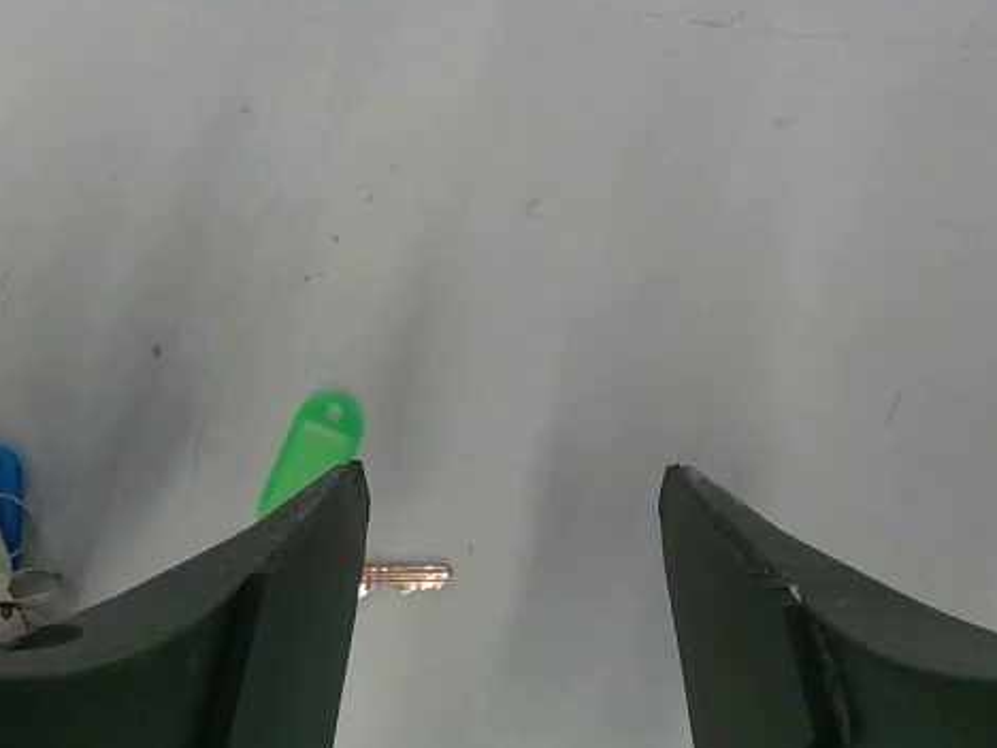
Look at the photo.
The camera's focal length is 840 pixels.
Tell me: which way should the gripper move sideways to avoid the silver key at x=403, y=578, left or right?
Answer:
Right
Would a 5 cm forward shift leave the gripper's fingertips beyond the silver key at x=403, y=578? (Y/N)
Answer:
Y
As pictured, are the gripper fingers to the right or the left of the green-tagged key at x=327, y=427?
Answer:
Right
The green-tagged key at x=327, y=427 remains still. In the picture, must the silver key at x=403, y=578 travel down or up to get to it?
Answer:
Up
